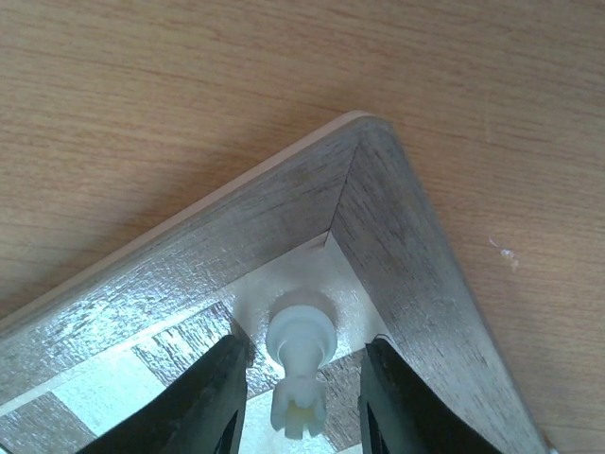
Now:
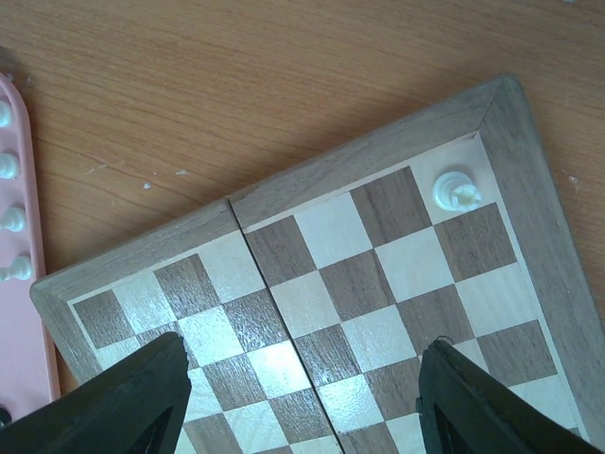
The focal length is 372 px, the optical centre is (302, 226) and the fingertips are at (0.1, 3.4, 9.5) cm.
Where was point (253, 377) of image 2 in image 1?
out of view
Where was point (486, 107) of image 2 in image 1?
[338, 189]
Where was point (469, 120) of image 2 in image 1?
[310, 215]
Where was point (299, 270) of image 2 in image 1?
out of view
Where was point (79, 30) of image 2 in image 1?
out of view
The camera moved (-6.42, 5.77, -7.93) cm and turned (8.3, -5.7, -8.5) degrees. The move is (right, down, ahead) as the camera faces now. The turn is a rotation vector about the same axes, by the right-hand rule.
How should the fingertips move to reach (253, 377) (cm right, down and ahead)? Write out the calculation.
In image 1: out of view, so can't triangulate
Depth by eye ~ 20.7 cm
Right of the camera = (x - centre x) * depth / focal length = (253 - 302) * 20.7 / 372 = -2.7 cm
Down from the camera = (y - centre y) * depth / focal length = (377 - 226) * 20.7 / 372 = 8.4 cm
From the fingertips = (right, down, depth) - fingertips = (-2.7, 8.4, 20.7) - (0.1, 3.4, 9.5) = (-2.8, 5.0, 11.2) cm
If I closed now, would that point be between the fingertips? no
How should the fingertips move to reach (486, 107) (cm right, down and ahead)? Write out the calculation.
In image 1: (338, 189)
Lens distortion: small
With the camera's turn undone = (338, 189) rotated by (-8.3, 5.7, 8.5) degrees = (377, 251)
Shift in y = 251 - 107 = 144 px
Pixels from centre = 251 - 226 = 25 px
Depth = (focal length * move down - pixels from centre * move ahead) / shift = (372 * 5.77 - 25 * (-7.93)) / 144 = (2146.44 - (-198.25)) / 144 = 2344.69 / 144 = 16.3 cm
Right of the camera = (x - centre x) * depth / focal length = (486 - 302) * 16.3 / 372 = 8.1 cm
Down from the camera = (y - centre y) * depth / focal length = (107 - 226) * 16.3 / 372 = -5.2 cm
From the fingertips = (right, down, depth) - fingertips = (8.1, -5.2, 16.3) - (0.1, 3.4, 9.5) = (8.0, -8.6, 6.8) cm
If I closed now, would that point be between the fingertips? no
